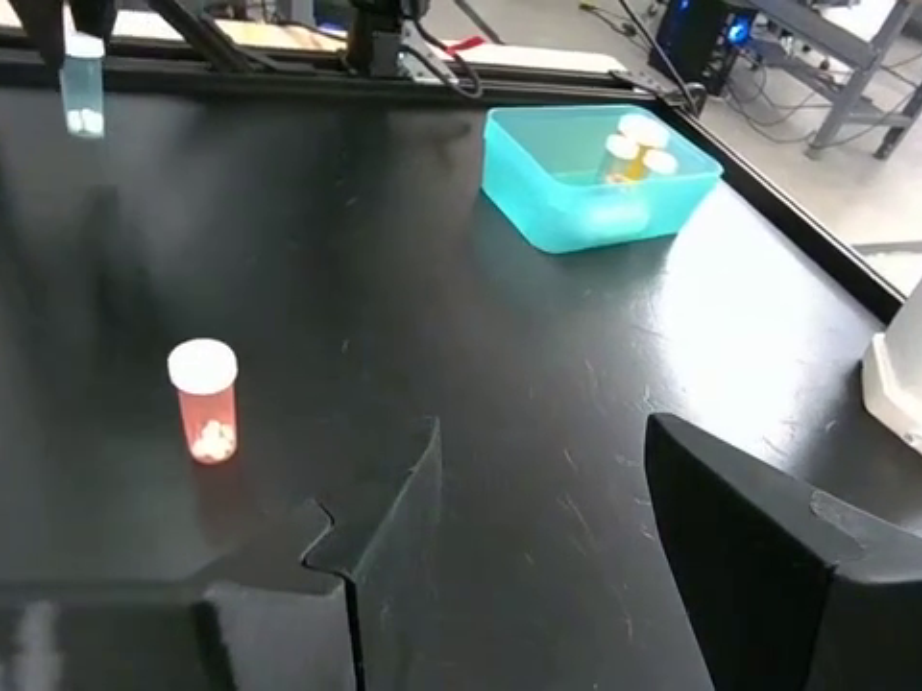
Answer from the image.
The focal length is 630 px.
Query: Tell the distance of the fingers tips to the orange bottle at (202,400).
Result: Approximately 214 millimeters.
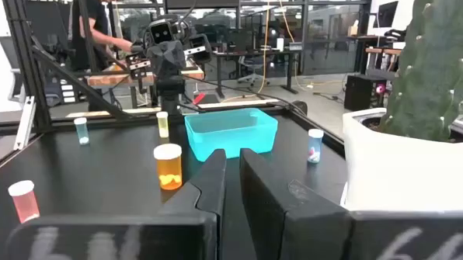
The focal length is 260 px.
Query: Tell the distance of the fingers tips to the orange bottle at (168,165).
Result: Approximately 312 millimeters.
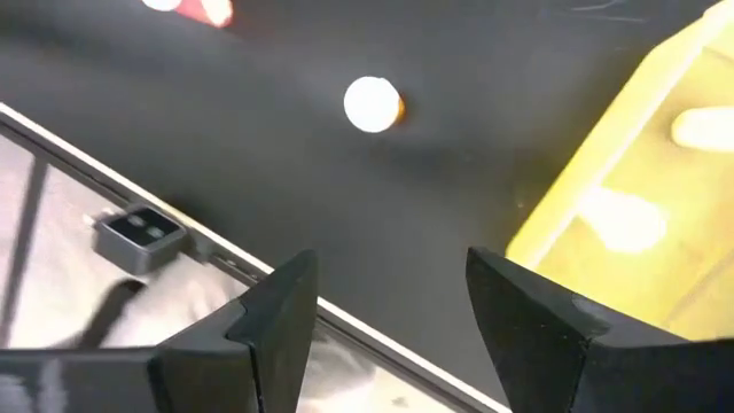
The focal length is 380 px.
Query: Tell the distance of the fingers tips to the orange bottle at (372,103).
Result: Approximately 108 millimeters.
